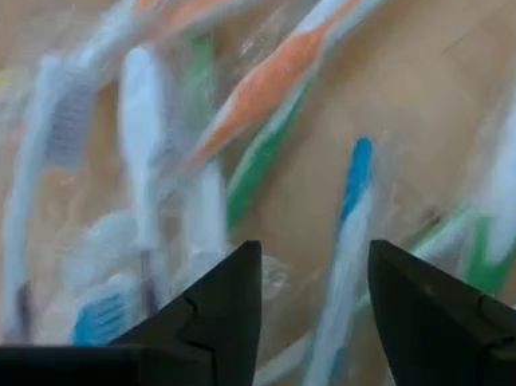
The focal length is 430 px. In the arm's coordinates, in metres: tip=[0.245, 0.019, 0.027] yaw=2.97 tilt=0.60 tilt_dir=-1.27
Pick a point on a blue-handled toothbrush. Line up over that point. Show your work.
Blue-handled toothbrush: pixel (339, 262)
Going straight down, the gripper lands at: (329, 256)
Error right in the image ≈ 0.003 m
Error up in the image ≈ -0.001 m
Image right, in the arm's axes = (cos(yaw), sin(yaw)) = (cos(2.97), sin(2.97)) = (-0.985, 0.171)
Image up, in the arm's axes = (-sin(yaw), cos(yaw)) = (-0.171, -0.985)
Move = error right · image right + error up · image up = 0.003 · (-0.985, 0.171) + (-0.001) · (-0.171, -0.985) = (-0.003, 0.001) m
New position = tip + move = (0.245, 0.019) + (-0.003, 0.001) = (0.242, 0.020) m
Length of the move = √((-0.003)² + 0.001²) = 0.003 m
Lined up before the move (within 0.02 m)? 0.003 < 0.02, so yes
